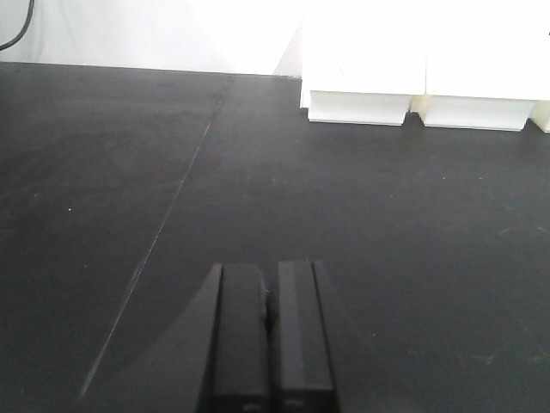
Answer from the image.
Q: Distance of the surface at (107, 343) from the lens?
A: 28.1cm
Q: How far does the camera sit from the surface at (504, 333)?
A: 29.7cm
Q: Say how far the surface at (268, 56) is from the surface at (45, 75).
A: 38.2cm
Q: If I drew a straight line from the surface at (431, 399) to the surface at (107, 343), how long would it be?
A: 20.4cm
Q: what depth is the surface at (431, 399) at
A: 25.4cm
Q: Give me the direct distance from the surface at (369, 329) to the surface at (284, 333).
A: 23.2cm
